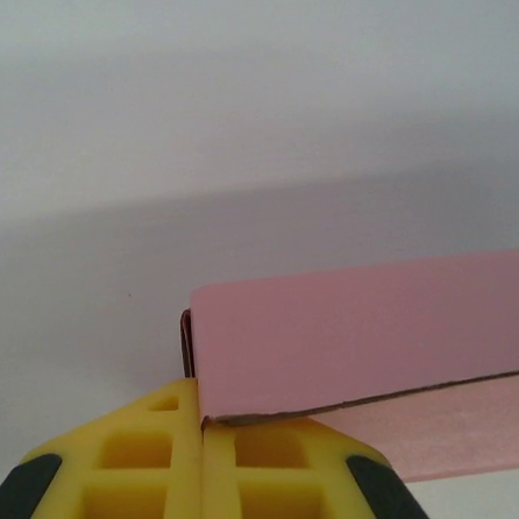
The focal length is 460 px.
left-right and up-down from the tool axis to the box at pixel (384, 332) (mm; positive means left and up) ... (-31, 20)
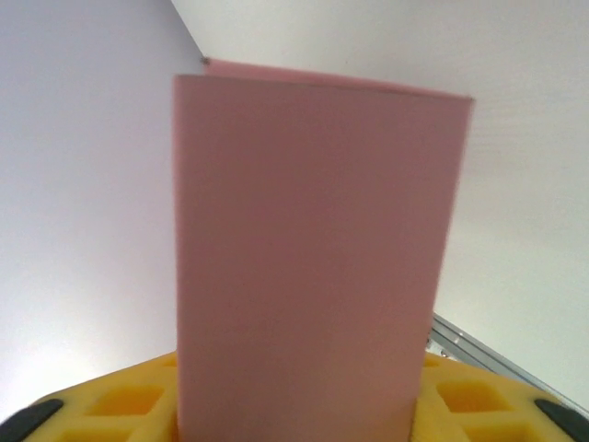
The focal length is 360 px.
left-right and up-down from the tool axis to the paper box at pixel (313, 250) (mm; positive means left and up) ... (-2, 44)
